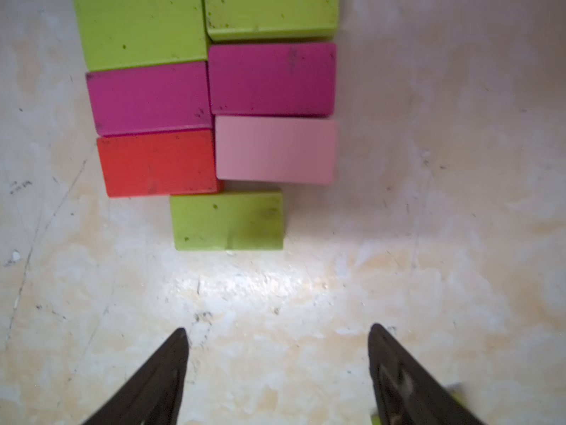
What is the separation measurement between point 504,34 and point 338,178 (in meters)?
0.105

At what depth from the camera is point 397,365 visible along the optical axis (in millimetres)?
81

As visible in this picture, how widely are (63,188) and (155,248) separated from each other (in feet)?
0.211

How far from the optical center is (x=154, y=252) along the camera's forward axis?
0.489 ft

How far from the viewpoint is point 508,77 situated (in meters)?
0.129

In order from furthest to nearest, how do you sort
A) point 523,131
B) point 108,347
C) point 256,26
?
point 108,347 → point 523,131 → point 256,26

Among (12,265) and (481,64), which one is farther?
(12,265)

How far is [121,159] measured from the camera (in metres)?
0.122

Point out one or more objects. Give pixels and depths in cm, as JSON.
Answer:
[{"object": "pink block", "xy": [276, 149], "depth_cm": 12.2}]

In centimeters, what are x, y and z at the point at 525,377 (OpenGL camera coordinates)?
(16.1, -10.2, -16.7)

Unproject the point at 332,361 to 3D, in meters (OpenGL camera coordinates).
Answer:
(0.033, -0.094, -0.164)

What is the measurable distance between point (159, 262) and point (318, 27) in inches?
5.98

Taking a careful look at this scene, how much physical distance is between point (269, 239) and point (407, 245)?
0.085 metres

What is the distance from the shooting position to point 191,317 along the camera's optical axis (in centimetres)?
15.8

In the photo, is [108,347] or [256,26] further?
[108,347]

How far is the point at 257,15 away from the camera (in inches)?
4.30

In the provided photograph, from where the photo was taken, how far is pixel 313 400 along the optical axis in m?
0.171

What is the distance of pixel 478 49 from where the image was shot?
12.6cm
